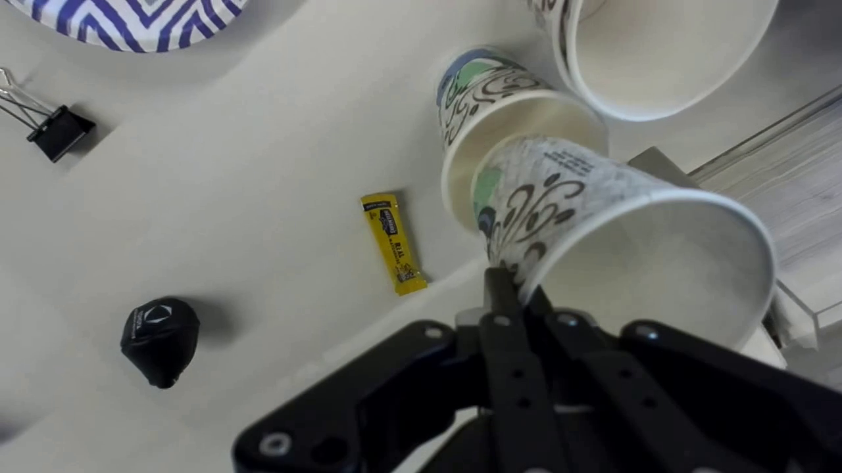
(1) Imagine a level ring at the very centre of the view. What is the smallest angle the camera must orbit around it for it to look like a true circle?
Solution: 39°
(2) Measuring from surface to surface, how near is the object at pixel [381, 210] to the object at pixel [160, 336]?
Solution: 158 mm
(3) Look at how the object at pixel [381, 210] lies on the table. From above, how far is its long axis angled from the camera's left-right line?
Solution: 75°
